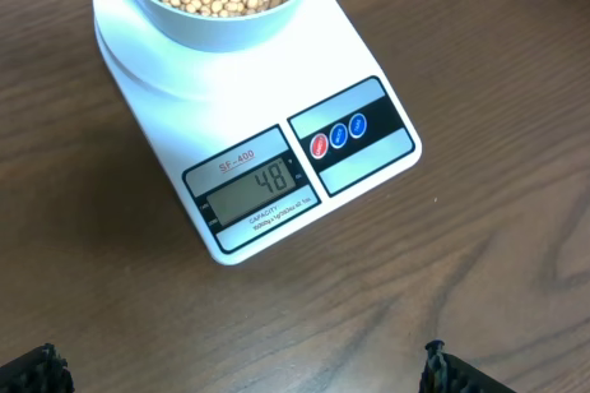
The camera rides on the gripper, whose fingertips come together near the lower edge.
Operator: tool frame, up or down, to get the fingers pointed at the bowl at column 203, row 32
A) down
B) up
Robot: B)
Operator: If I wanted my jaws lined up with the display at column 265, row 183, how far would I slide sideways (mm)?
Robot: Right 11mm
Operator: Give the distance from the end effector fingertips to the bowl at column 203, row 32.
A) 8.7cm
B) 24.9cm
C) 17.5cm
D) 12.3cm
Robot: C)
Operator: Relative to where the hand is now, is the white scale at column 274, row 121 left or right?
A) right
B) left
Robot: A)
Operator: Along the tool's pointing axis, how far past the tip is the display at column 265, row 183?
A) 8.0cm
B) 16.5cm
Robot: B)
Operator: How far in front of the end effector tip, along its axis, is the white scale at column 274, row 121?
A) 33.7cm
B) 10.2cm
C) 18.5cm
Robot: C)
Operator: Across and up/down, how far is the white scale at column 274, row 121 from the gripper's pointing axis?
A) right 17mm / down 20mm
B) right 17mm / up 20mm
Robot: B)
